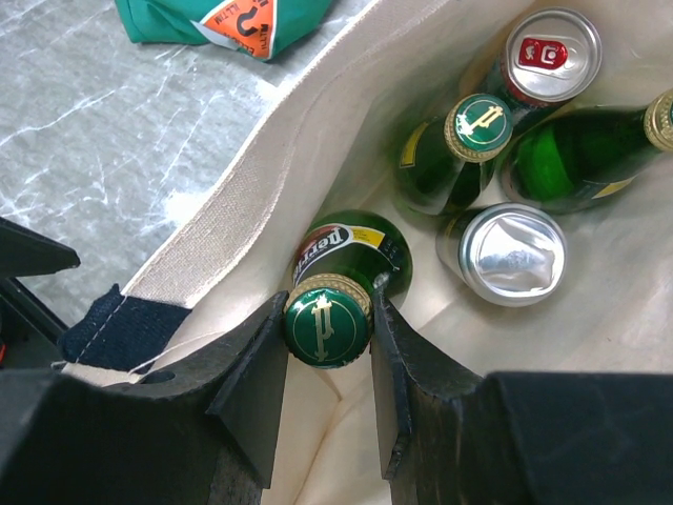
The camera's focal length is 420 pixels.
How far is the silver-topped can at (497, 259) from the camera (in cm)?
21.8
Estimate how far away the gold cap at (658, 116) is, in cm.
18.5
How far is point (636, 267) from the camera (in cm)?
21.0
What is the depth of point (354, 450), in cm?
24.8
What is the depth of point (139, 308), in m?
0.147
